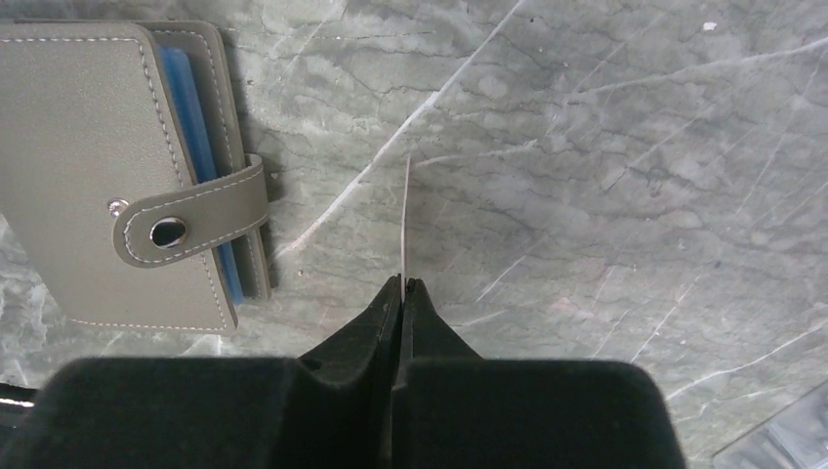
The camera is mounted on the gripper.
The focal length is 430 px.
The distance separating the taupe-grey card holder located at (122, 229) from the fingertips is 8.5cm.
